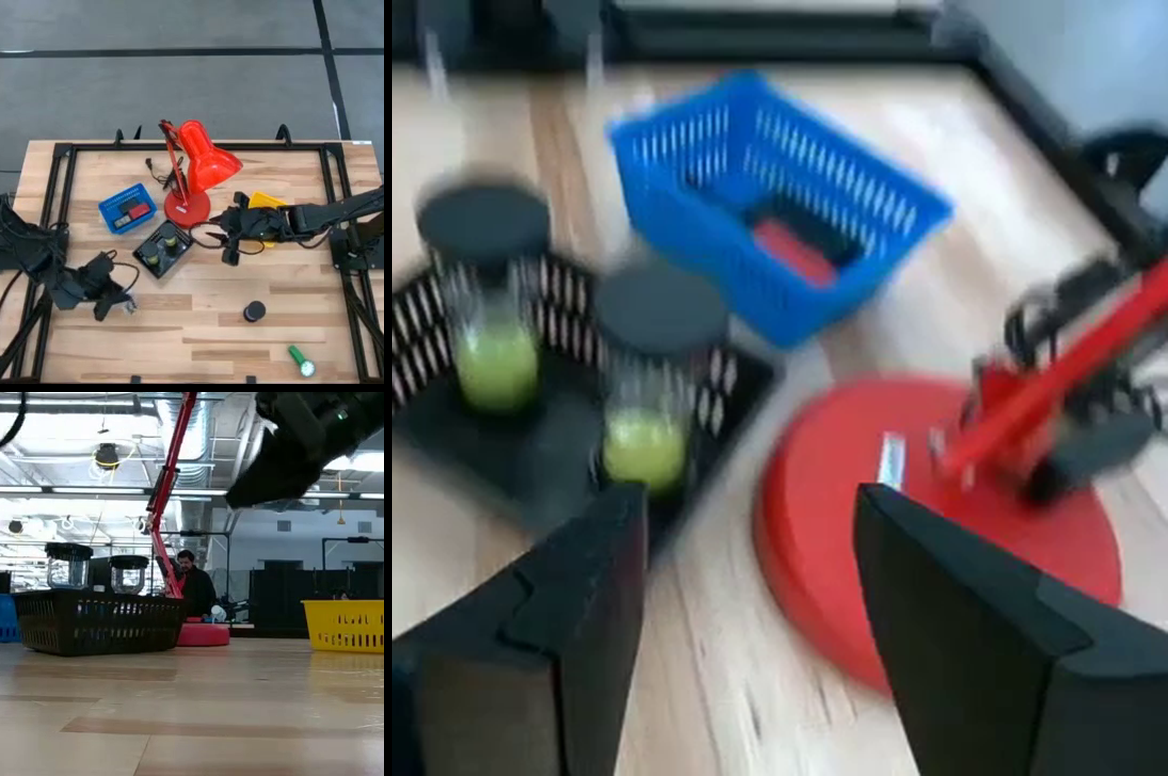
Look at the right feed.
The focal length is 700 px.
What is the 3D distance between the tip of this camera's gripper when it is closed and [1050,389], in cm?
16.7

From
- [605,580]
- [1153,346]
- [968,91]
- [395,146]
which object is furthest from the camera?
[968,91]

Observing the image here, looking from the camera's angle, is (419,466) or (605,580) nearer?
(605,580)

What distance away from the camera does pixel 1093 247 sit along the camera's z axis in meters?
0.477

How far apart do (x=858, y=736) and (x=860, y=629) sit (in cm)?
3.9

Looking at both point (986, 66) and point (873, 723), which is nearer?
point (873, 723)

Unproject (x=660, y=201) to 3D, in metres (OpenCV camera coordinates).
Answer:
(-0.062, -0.096, 0.356)

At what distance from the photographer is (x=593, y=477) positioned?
290mm

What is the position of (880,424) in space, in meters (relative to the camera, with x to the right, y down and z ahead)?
(0.042, 0.015, 0.312)

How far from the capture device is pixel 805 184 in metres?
0.420

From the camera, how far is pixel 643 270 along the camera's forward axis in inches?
9.08

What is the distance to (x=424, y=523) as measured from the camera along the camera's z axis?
0.263 metres

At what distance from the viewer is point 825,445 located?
0.298 metres

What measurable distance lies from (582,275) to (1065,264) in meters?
0.308

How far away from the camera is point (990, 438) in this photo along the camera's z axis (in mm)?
254

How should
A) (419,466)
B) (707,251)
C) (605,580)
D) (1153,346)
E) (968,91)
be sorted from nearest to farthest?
(605,580) < (1153,346) < (419,466) < (707,251) < (968,91)

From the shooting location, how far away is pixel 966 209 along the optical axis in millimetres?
476

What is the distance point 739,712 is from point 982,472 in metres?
0.130

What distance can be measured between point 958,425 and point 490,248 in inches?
8.01

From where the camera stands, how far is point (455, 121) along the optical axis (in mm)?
428

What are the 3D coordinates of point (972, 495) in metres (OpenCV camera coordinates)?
(0.077, 0.043, 0.297)

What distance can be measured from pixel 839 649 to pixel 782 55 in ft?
1.482

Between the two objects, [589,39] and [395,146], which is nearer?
[395,146]

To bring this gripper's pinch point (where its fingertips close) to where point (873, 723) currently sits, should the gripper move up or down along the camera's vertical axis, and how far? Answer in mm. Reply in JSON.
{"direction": "down", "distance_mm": 102}

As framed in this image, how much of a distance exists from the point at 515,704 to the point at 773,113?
1.354 ft

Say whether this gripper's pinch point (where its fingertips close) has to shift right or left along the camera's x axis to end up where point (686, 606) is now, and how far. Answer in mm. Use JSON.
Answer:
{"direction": "left", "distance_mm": 33}

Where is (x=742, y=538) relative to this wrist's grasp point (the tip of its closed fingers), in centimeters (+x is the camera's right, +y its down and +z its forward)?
(-1.2, 4.3, 18.3)
